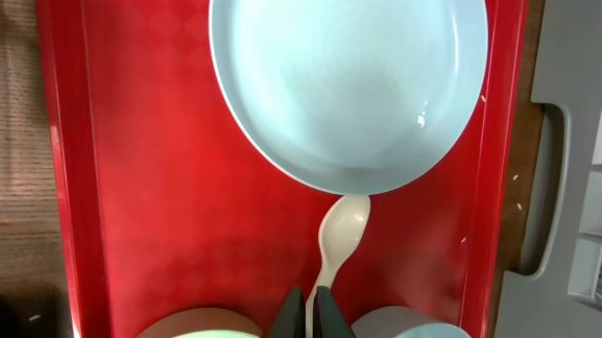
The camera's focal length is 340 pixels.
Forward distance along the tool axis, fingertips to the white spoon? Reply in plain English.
0.124 m in the pointing direction.
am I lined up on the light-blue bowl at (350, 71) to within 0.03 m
Nope.
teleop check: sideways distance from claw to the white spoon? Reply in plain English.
Best guess: 0.023 m right.
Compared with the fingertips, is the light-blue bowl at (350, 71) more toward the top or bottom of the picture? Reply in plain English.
The light-blue bowl at (350, 71) is nearer the top of the picture than the fingertips.
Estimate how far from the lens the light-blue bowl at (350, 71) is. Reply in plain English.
Its depth is about 0.220 m.
